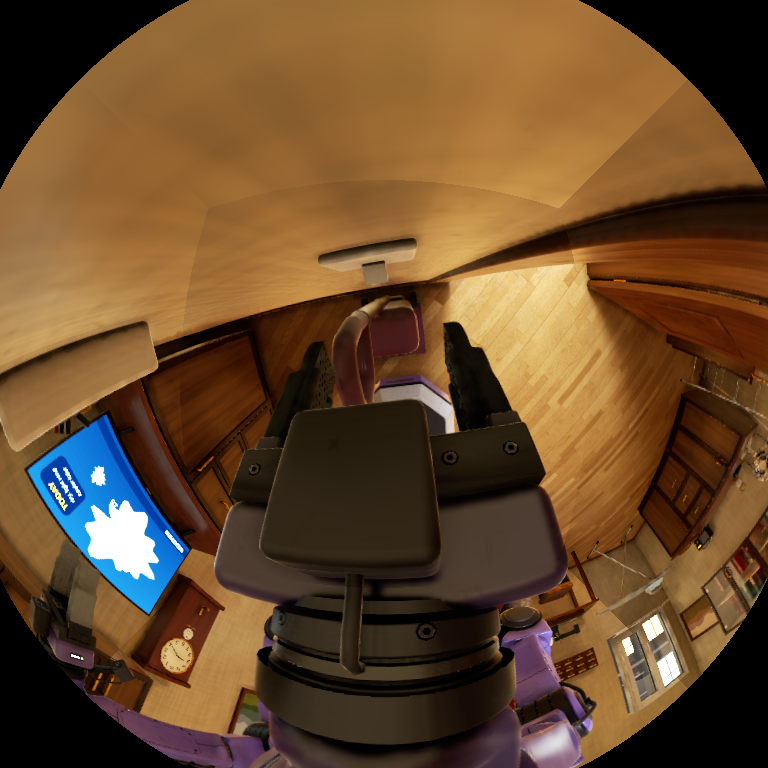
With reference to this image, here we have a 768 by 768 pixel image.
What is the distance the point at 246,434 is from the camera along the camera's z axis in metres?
1.181

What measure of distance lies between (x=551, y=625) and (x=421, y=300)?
3092 millimetres

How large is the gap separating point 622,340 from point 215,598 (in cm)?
310.5

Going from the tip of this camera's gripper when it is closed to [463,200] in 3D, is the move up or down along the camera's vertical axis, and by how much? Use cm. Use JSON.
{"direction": "up", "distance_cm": 6.6}

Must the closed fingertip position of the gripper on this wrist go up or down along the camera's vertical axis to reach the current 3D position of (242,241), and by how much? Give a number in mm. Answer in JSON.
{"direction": "up", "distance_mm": 50}

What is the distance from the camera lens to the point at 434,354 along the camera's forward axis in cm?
135.9

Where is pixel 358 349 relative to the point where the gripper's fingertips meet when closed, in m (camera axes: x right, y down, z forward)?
(-0.040, -0.032, 0.231)

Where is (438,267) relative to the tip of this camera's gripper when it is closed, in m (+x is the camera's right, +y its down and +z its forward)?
(0.112, -0.222, 0.339)

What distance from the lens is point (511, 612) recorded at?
333 millimetres

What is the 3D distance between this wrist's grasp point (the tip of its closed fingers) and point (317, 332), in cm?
128.4

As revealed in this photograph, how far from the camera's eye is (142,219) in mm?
41

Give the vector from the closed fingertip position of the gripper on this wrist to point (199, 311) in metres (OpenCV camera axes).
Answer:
(-0.295, -0.095, 0.173)

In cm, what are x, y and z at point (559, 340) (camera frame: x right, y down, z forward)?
(102.7, -25.4, 126.5)

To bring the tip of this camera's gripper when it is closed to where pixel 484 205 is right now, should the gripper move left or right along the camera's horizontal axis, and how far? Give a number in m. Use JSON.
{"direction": "right", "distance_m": 0.050}

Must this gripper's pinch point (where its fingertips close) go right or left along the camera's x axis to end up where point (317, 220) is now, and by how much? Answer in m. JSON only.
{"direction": "left", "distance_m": 0.033}

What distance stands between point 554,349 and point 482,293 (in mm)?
560

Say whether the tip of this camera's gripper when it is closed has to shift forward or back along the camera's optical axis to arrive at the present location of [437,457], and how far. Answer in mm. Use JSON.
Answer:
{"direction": "back", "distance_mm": 89}

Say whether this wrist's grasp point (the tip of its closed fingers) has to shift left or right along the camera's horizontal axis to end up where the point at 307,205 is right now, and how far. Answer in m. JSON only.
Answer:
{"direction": "left", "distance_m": 0.031}

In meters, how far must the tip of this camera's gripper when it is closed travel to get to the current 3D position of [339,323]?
1.240

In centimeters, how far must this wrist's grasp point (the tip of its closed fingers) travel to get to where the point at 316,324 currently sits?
128.0
